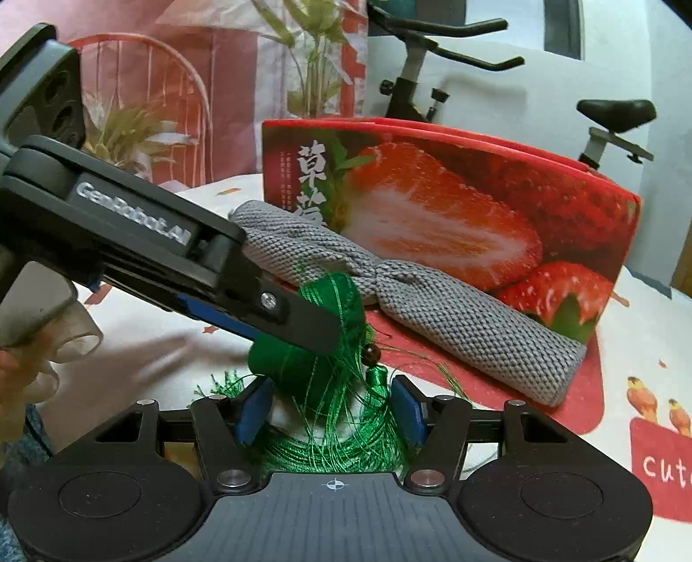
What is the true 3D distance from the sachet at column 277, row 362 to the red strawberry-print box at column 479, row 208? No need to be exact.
157 mm

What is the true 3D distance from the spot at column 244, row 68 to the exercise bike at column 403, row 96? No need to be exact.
547 mm

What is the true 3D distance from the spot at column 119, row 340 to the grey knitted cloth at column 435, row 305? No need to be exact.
223 mm

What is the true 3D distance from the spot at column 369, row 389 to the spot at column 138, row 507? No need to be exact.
121 mm

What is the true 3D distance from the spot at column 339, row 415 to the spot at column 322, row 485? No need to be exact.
94 mm

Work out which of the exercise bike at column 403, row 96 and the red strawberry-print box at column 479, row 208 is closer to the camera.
The red strawberry-print box

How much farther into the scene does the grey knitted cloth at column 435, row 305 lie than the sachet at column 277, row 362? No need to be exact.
52 mm

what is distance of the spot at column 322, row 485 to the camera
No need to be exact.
53 mm

